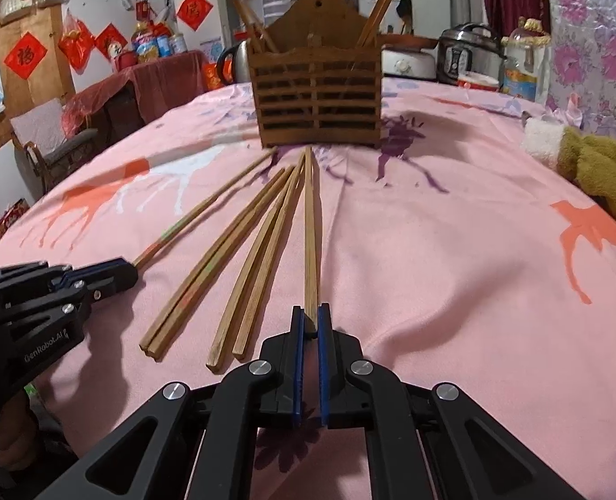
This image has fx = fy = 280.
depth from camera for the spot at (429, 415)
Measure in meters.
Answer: 0.062 meters from the camera.
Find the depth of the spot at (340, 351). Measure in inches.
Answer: Roughly 3.8 inches.
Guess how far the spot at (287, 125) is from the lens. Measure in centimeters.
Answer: It's 29.3 centimeters away.
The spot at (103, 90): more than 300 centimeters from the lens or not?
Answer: no
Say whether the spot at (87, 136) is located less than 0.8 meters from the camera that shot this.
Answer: no
